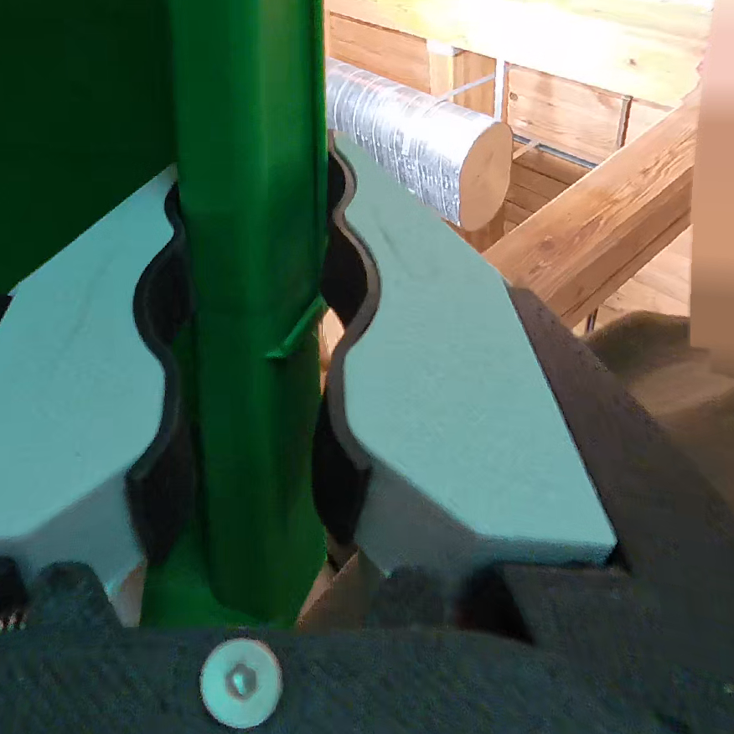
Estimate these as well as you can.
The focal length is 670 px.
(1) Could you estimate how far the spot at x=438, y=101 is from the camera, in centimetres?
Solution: 250.5
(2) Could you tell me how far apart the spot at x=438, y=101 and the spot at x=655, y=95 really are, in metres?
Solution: 0.769
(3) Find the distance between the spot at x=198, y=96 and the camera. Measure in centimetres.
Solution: 9.7
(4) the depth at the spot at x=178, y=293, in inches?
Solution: 4.1
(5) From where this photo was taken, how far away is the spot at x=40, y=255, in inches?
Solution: 7.1
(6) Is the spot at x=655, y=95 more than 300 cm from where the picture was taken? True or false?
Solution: False.
